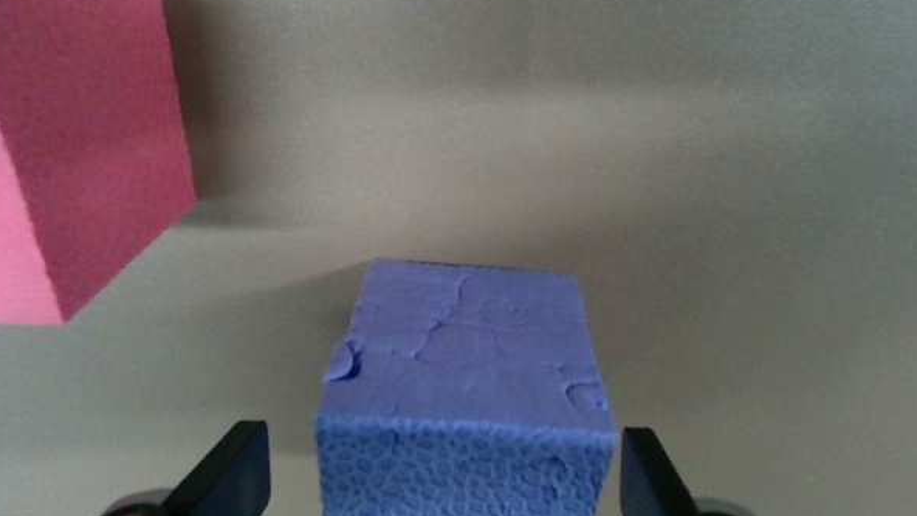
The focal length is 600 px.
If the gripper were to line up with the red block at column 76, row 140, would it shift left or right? That's left.
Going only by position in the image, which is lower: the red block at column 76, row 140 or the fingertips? The fingertips are lower in the image.
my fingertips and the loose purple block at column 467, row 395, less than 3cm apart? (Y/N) N.
